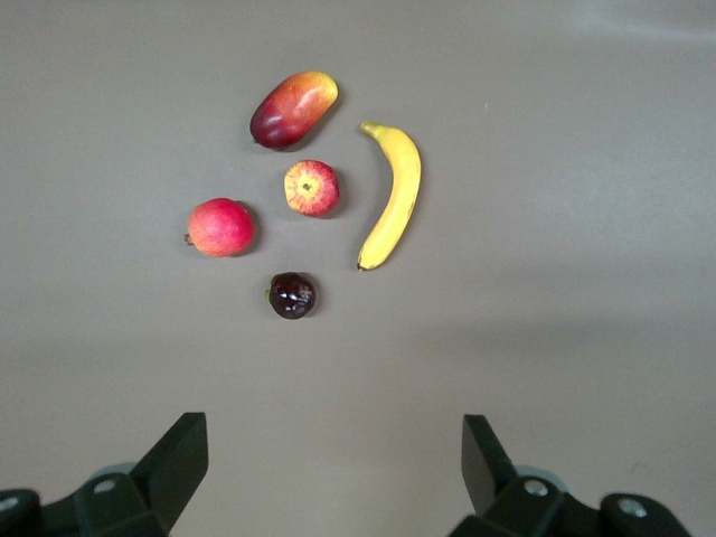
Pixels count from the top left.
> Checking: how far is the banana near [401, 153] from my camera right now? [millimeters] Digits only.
537
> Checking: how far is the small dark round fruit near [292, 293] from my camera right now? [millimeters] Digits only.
545
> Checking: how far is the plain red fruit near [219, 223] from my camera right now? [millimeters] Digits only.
527
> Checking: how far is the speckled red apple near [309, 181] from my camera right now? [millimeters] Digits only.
516
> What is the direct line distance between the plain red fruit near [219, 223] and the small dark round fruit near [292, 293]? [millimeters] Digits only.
123
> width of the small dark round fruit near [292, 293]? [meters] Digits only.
0.061
